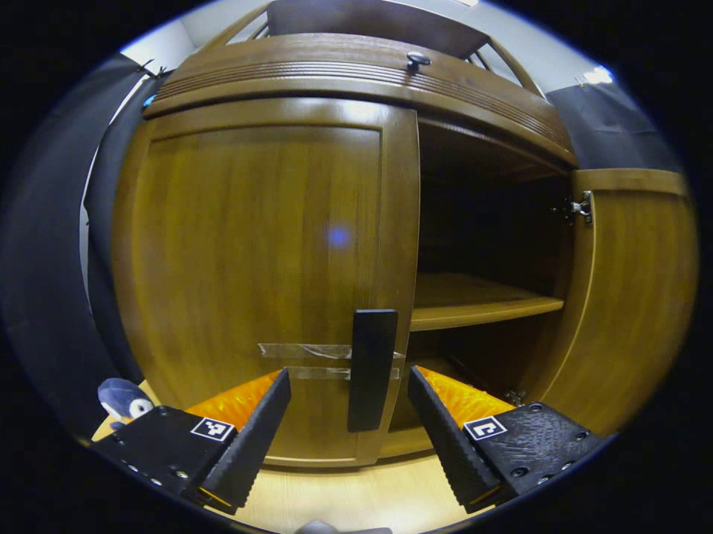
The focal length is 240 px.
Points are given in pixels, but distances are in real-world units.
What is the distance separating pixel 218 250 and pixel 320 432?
0.769ft

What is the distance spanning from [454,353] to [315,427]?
0.452 metres

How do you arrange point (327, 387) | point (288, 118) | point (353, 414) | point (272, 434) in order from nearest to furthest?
point (272, 434)
point (288, 118)
point (353, 414)
point (327, 387)

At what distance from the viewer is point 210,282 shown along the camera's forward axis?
155 mm

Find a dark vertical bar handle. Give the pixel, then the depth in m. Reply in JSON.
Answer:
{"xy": [370, 368], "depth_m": 0.159}

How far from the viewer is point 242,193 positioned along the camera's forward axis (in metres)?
0.148

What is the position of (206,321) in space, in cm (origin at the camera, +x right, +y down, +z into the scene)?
(-12.0, 4.9, 15.9)

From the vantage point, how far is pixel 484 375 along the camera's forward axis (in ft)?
1.323

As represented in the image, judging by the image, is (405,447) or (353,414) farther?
(405,447)

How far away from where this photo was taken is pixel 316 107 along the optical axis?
14.3cm

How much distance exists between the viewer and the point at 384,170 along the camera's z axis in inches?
6.39

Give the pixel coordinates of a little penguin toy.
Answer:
(123,400)

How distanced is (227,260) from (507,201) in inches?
17.79

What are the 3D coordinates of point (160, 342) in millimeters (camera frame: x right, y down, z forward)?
(-181, 78, 152)

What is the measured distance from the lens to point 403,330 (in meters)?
0.185

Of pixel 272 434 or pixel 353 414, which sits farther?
pixel 353 414

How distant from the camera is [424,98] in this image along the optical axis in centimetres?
15.7

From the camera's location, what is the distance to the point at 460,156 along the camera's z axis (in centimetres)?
26.0
